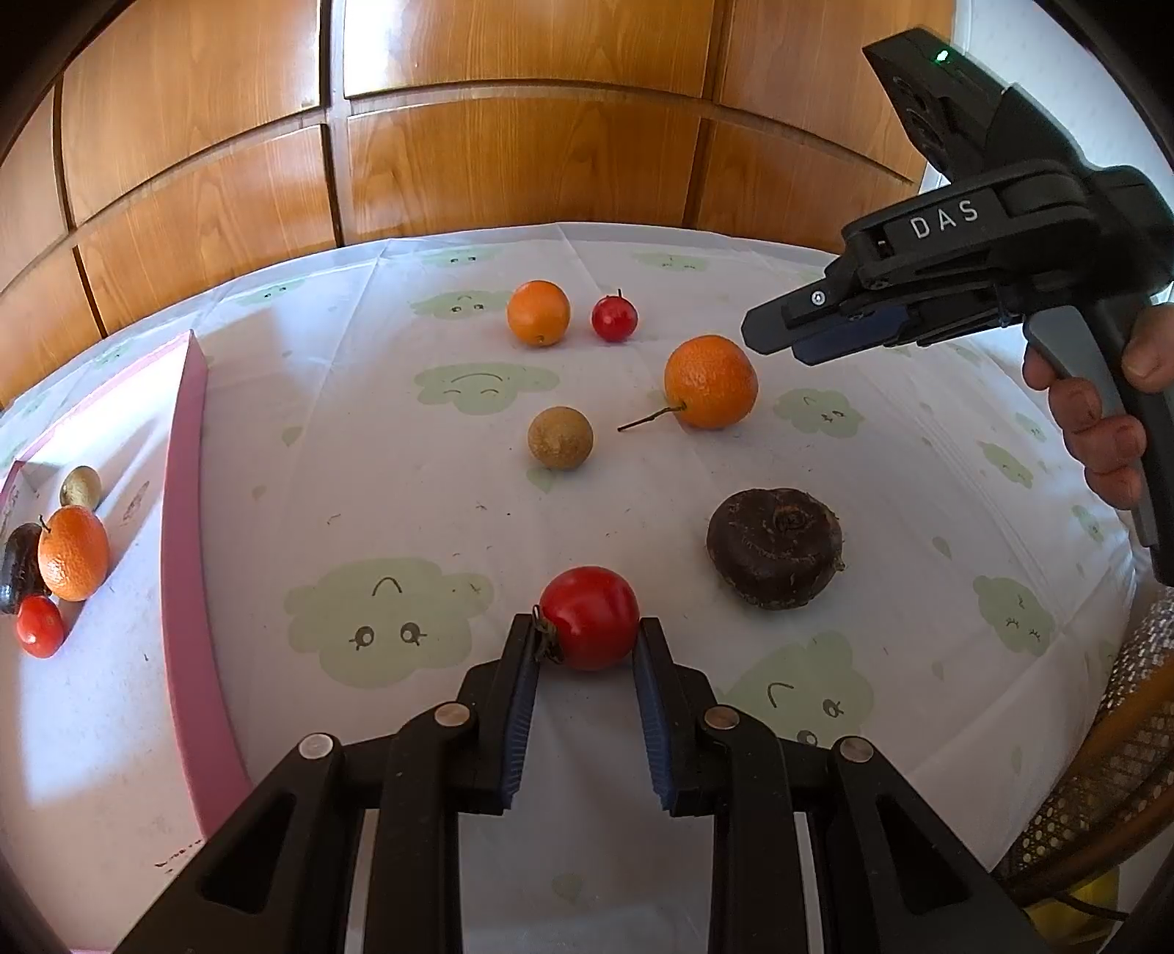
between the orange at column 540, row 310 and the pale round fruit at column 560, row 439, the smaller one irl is the pale round fruit.
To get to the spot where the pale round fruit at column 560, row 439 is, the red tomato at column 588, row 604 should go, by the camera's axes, 10 mm to the left, 49 mm up and 49 mm forward.
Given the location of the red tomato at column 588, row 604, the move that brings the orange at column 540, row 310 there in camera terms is 24 mm to the right, 128 mm down and 107 mm back.
